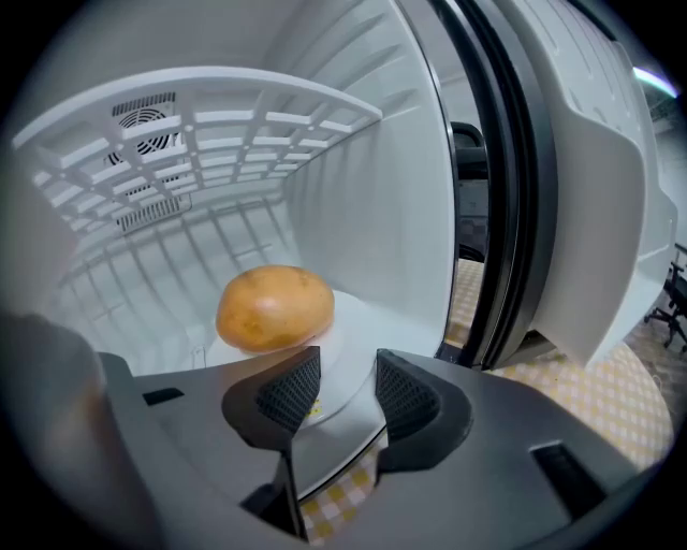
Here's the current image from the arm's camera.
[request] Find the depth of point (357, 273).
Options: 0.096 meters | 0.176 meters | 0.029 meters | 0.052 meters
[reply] 0.176 meters
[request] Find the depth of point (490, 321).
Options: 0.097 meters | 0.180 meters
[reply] 0.097 meters
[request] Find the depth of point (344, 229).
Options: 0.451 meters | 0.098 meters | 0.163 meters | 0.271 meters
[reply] 0.163 meters
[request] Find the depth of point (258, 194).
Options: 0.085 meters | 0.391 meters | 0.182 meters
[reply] 0.182 meters
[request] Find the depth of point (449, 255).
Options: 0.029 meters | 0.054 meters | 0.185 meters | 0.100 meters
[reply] 0.100 meters
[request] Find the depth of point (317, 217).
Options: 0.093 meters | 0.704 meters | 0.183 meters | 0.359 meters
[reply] 0.183 meters
